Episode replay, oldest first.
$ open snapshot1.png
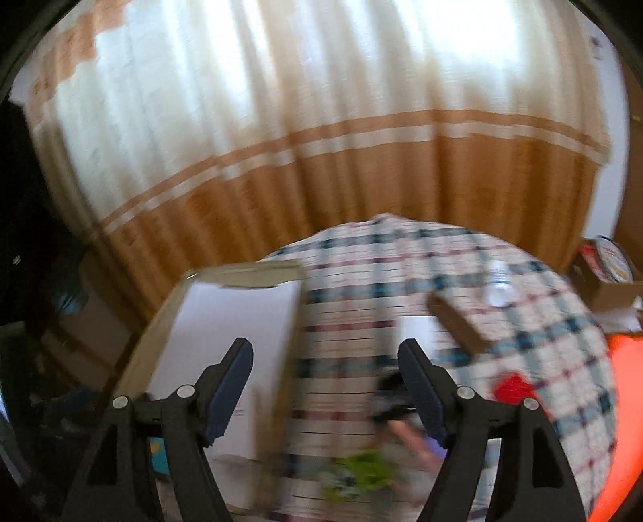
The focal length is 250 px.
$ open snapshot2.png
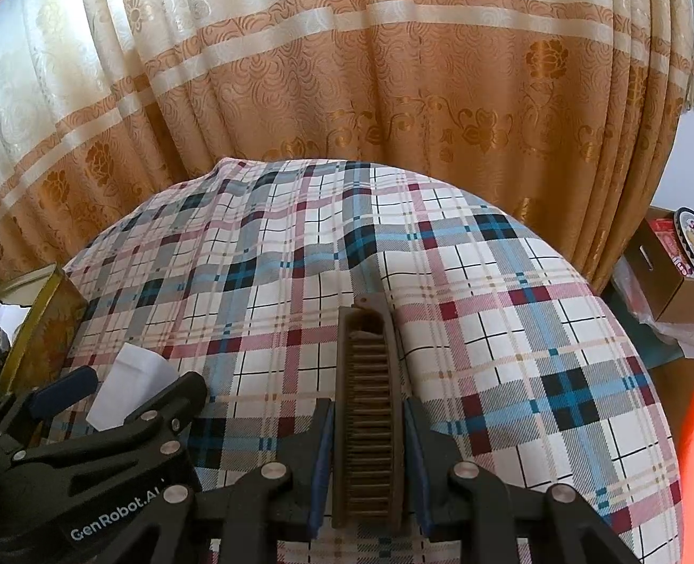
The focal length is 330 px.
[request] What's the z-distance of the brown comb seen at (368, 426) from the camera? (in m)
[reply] about 0.104 metres
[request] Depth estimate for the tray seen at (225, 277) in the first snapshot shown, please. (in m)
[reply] about 0.348 metres
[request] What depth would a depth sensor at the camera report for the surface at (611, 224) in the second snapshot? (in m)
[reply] about 0.484 metres
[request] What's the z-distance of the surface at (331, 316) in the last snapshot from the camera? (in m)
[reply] about 0.162 metres
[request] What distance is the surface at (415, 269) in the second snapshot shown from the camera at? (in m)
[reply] about 0.165 metres
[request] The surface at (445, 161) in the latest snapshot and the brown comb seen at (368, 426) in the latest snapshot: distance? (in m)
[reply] about 0.519 metres
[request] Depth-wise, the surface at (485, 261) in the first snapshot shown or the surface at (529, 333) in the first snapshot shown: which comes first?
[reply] the surface at (529, 333) in the first snapshot shown
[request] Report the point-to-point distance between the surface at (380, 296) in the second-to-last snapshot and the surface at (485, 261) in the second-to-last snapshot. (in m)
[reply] about 0.162 metres
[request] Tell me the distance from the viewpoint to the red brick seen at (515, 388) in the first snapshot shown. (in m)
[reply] about 0.151 metres
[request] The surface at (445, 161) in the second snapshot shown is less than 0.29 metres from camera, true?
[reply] no
